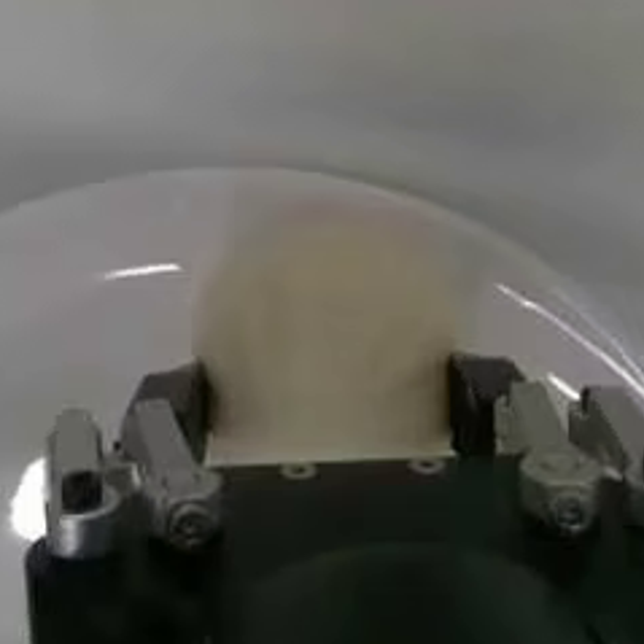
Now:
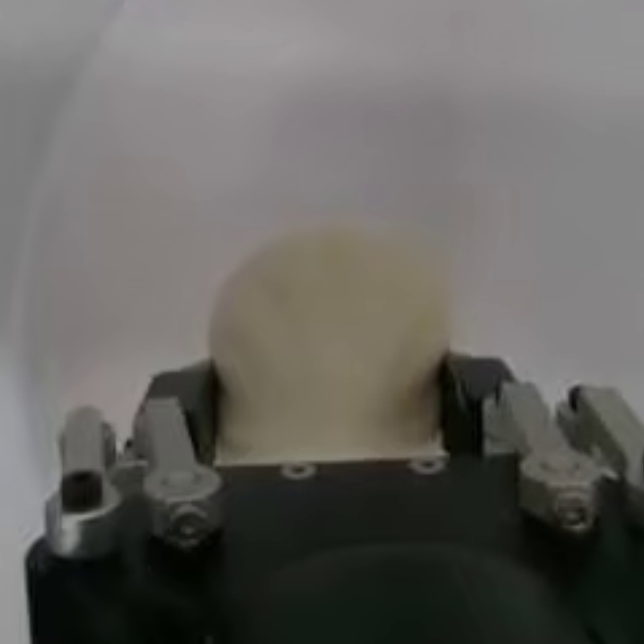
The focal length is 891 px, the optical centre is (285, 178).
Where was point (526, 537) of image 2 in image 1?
on the gripper
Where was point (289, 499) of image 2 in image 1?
on the gripper
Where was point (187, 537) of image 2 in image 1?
on the gripper
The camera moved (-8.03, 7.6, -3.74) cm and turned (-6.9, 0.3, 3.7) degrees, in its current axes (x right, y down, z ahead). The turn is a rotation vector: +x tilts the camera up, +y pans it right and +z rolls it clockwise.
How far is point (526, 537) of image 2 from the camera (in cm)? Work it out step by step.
In image 1: it moves with the camera, so can't triangulate
Depth by eye ~ 14.4 cm
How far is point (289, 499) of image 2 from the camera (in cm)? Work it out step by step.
In image 1: it moves with the camera, so can't triangulate
Depth by eye ~ 15.4 cm
